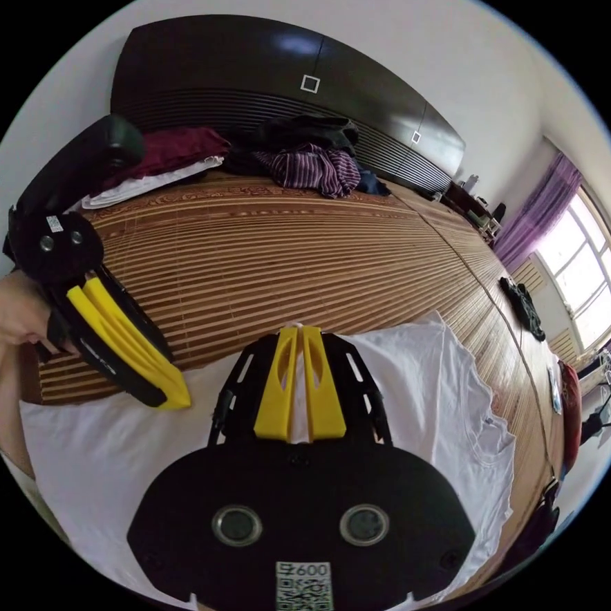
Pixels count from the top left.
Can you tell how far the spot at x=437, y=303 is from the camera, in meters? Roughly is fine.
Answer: Somewhere near 0.42 meters.
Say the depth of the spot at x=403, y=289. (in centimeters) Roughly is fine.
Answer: Its depth is about 41 centimeters.
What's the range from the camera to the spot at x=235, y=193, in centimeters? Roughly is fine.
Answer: I'd estimate 42 centimeters.
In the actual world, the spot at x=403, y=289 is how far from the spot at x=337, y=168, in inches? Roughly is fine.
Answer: 18 inches
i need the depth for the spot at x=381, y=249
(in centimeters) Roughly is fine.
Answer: That's 46 centimeters.
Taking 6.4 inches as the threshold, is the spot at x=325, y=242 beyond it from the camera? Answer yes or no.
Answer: yes
